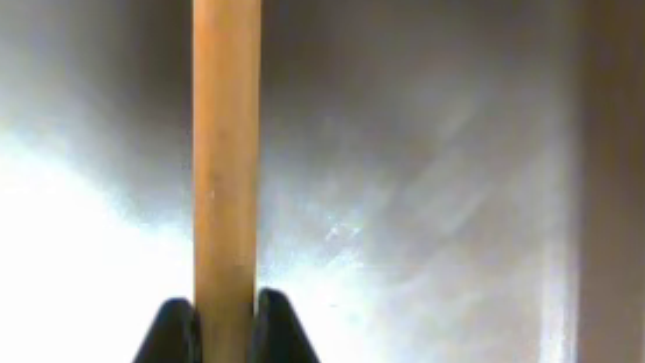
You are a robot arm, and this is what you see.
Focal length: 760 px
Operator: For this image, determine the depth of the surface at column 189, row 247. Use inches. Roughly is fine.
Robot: ~5 inches.
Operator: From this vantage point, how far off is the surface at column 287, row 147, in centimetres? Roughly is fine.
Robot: ~14 centimetres.
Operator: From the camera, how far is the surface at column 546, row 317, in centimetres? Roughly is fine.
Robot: ~15 centimetres.
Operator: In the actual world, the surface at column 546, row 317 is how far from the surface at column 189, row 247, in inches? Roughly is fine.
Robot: ~3 inches.
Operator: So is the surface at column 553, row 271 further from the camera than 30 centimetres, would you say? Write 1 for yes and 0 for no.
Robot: 0
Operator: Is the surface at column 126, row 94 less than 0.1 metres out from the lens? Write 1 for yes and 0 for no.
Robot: 0
